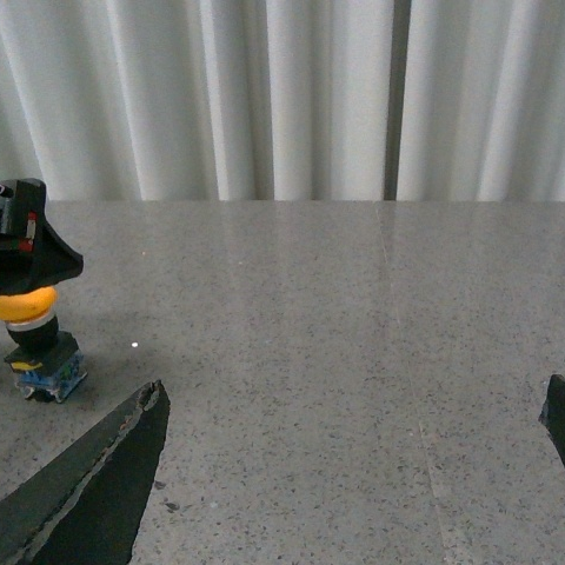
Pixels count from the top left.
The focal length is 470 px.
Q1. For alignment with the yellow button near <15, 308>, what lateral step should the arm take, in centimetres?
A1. The lateral move that lines the hand up with the yellow button near <15, 308> is 18.5 centimetres left.

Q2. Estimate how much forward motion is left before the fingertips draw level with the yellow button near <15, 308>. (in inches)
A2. Measured along the approach axis, the fingertips are short of the yellow button near <15, 308> by 6.4 inches.

